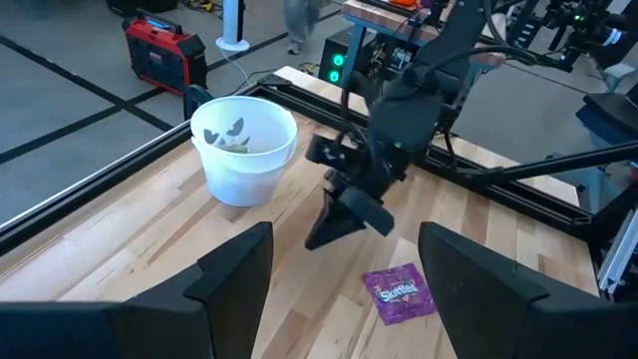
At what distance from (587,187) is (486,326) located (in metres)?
2.752

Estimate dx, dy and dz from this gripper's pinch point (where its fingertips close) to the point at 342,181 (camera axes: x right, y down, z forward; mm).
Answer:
(14, -19, 264)

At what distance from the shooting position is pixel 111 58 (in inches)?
93.02

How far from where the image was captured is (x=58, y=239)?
15.67 inches

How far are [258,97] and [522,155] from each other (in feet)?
7.488

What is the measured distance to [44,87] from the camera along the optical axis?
6.499 ft

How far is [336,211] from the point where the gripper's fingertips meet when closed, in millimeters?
271

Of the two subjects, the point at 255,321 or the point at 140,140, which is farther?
the point at 140,140

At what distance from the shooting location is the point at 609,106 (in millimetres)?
1969

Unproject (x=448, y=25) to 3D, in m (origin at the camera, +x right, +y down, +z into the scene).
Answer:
(0.148, -0.183, 0.374)

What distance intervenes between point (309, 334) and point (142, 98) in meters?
2.178

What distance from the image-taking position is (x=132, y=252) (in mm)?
405

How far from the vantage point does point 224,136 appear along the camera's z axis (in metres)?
0.510

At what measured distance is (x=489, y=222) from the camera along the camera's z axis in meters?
0.576

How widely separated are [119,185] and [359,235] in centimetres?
36.7

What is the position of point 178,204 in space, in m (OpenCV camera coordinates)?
(-0.209, 0.033, 0.474)

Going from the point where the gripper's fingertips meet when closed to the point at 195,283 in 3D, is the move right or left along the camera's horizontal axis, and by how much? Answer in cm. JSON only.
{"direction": "left", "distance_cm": 3.5}

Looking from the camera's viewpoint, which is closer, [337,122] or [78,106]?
[337,122]

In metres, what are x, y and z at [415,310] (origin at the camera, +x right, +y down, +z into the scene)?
(0.123, 0.168, 0.422)

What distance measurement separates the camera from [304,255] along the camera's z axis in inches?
17.81

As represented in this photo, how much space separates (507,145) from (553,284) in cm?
272.9

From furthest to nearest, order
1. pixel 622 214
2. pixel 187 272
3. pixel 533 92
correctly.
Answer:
1. pixel 533 92
2. pixel 622 214
3. pixel 187 272

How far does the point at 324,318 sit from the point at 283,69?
0.653m

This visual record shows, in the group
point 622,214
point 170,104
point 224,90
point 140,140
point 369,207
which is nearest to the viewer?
point 369,207

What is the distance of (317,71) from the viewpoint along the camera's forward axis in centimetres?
276.4

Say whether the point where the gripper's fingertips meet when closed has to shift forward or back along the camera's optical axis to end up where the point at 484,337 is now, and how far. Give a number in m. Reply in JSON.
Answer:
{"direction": "back", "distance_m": 0.038}

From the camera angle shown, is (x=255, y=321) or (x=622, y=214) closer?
(x=255, y=321)
